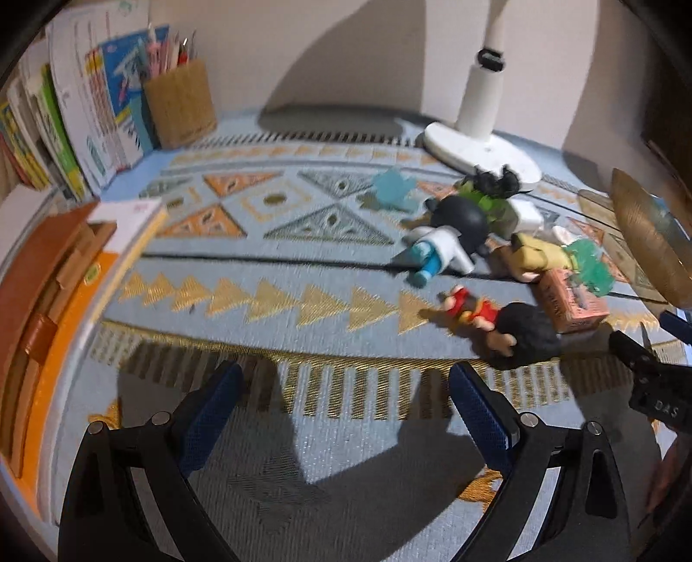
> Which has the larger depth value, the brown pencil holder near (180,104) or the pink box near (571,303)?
the brown pencil holder
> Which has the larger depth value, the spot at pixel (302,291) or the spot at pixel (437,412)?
the spot at pixel (302,291)
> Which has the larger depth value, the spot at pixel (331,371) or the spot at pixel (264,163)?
the spot at pixel (264,163)
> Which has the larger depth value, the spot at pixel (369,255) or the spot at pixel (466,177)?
the spot at pixel (466,177)
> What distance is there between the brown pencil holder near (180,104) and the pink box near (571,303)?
17.9 in
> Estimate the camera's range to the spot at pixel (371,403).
4.4 in
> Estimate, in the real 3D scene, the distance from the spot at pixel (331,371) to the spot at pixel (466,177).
8.7 in
